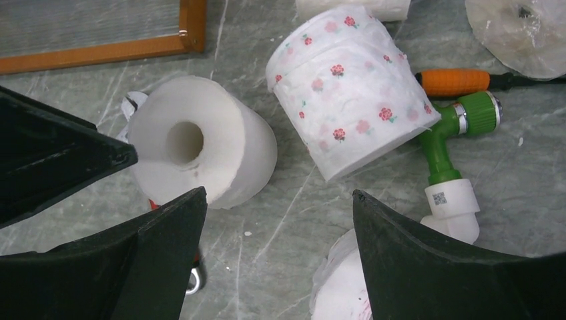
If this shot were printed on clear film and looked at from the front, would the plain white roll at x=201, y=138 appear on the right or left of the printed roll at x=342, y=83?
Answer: Left.
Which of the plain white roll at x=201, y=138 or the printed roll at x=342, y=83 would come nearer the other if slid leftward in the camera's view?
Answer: The printed roll.
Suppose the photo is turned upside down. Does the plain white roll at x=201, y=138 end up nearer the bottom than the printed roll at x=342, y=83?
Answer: No.
